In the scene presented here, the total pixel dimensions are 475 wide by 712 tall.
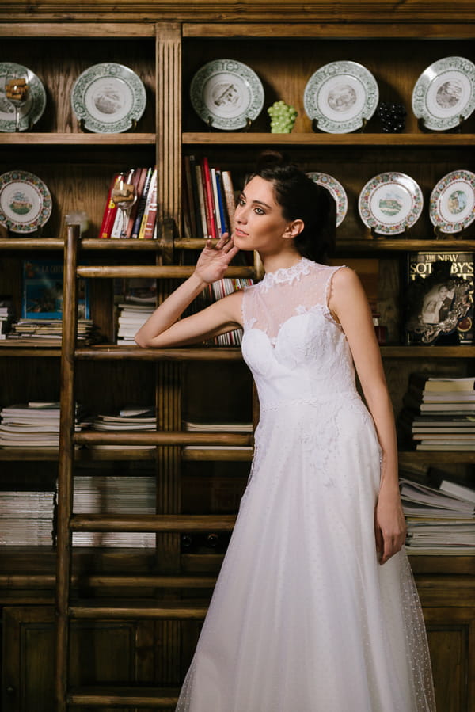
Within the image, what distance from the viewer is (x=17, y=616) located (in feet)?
6.66

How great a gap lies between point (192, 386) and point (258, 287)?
0.70m

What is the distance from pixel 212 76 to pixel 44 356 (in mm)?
1148

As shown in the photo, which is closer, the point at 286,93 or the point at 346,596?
the point at 346,596

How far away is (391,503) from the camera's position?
1.51 metres

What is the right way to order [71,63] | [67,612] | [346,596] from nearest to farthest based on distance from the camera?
1. [346,596]
2. [67,612]
3. [71,63]

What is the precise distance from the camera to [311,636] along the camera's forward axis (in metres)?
1.46

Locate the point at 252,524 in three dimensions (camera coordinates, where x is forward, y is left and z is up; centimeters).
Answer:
(158, -4, -44)

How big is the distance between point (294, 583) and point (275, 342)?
605 mm

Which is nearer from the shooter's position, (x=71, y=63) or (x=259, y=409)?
(x=259, y=409)

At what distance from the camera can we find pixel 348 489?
150 centimetres

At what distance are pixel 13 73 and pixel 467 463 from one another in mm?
2209

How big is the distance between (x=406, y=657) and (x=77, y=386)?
4.81 ft

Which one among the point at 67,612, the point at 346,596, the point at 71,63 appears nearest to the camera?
the point at 346,596

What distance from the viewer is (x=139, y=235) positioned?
6.93ft

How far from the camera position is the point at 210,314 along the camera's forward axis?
184 centimetres

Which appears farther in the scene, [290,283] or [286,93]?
[286,93]

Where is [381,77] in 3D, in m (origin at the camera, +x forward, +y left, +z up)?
(2.33, -0.55, 1.06)

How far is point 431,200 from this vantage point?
2.24 metres

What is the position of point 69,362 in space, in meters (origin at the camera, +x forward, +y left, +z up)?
(1.91, 0.52, -0.02)

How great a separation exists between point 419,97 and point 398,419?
118 cm

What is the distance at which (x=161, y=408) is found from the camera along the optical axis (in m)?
2.09

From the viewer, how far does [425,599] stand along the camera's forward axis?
2.04 metres
